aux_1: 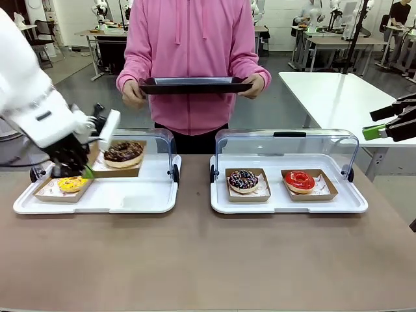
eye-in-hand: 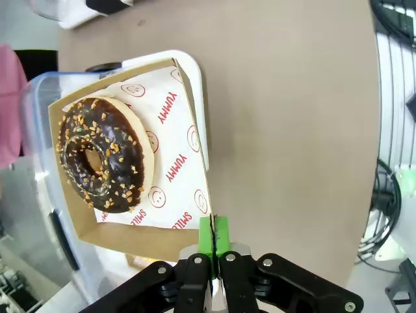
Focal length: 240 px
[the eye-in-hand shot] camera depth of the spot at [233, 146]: 35 cm.
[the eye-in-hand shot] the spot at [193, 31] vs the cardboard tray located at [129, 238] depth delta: 14 cm.
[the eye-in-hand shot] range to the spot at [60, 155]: 16 cm.
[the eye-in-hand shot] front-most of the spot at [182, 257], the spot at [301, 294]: The spot at [301, 294].
